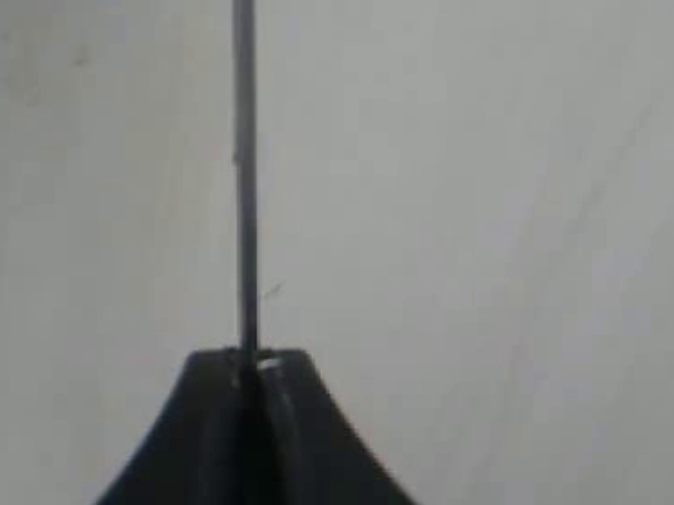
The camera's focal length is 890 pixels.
How far apart, point to point, are the surface at (436, 103) and the surface at (146, 223)?
A: 6.7 centimeters B: 3.1 centimeters C: 32.1 centimeters D: 14.6 centimeters
A
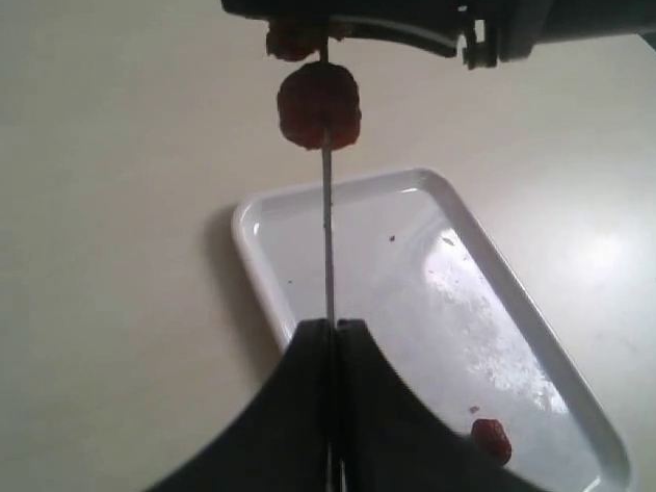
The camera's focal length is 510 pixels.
How far apart, point to point, are the surface at (122, 166) and the surface at (442, 67)?
A: 12.5 centimeters B: 20.6 centimeters C: 33.8 centimeters
C
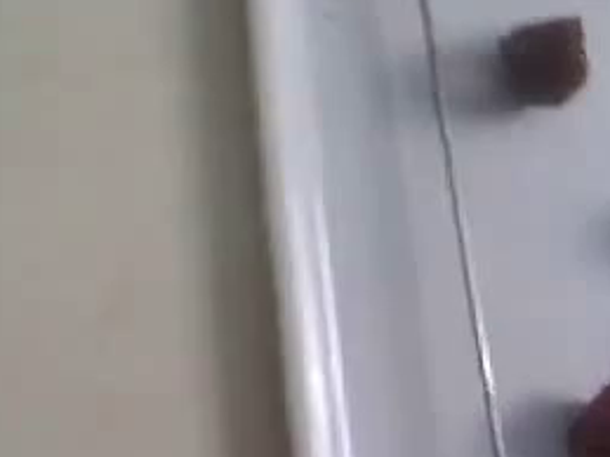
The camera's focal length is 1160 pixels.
How far apart, point to point, are the surface at (314, 20) and the surface at (330, 444)?
A: 12.1 centimeters B: 23.9 centimeters C: 47.2 centimeters
A
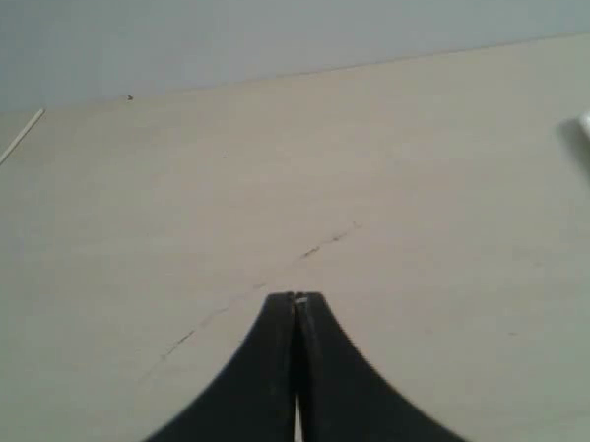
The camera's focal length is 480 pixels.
How far apart, point to point, are the surface at (402, 139) and the surface at (400, 62)?
A: 10.9 centimeters B: 20.0 centimeters
B
